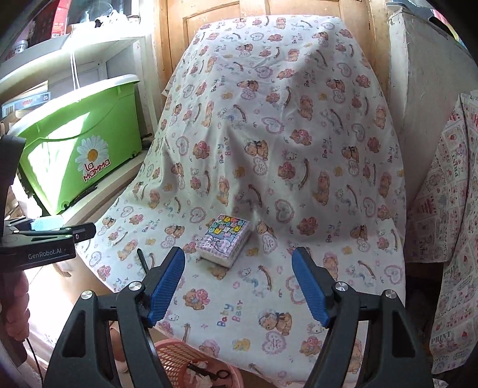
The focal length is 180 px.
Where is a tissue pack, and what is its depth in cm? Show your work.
Location: (223, 240)
Opposite edges: (208, 229), (241, 248)
Apparent span = √((241 - 208)² + (248 - 229)²) = 38 px
True span ≈ 5.4 cm
Depth = focal length × true span / apparent span = 180 × 5.4 / 38 = 25.6 cm
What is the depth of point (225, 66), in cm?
28.1
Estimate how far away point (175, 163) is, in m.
0.332
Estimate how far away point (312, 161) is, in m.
0.237
